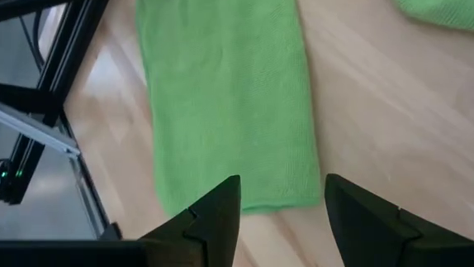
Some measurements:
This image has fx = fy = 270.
To grab the green cloth at <220, 40>, do I steer left or right?
left

Tool tip moves 10 centimetres along its heading. Still short of the green cloth at <220, 40> afterwards? Return a boolean.
true

